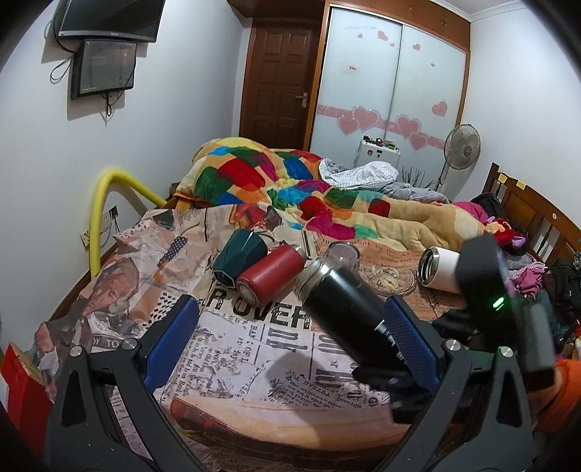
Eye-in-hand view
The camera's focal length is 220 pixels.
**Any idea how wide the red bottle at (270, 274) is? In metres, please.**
0.056m

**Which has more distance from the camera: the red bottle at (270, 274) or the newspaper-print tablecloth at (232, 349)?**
the red bottle

